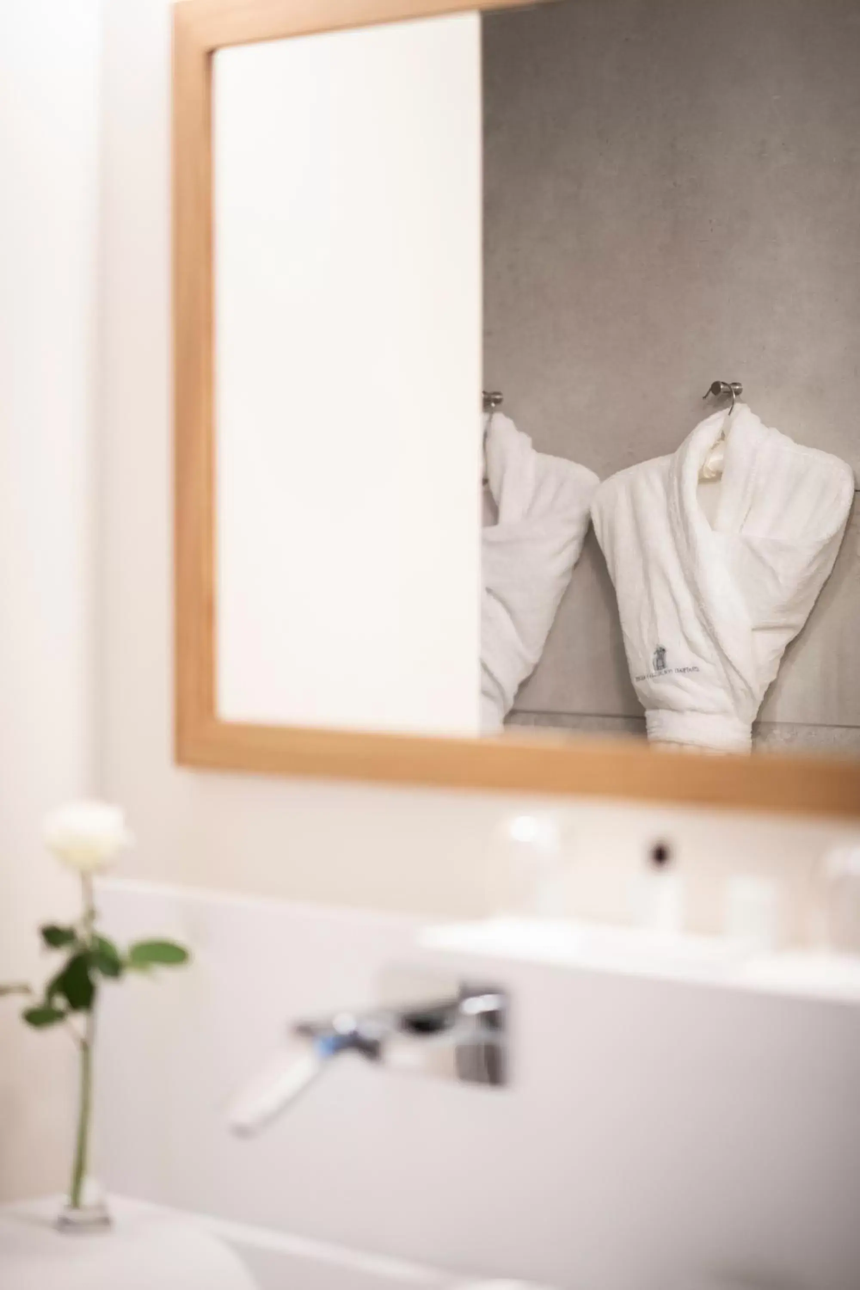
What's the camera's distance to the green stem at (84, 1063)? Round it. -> 138 centimeters from the camera.
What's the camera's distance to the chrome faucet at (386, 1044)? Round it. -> 130 centimeters from the camera.
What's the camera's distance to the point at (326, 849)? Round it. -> 141 centimeters from the camera.
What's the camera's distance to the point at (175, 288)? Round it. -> 145 centimeters from the camera.
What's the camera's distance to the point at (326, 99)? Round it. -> 145 centimeters from the camera.
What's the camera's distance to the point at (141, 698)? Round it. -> 148 centimeters from the camera.
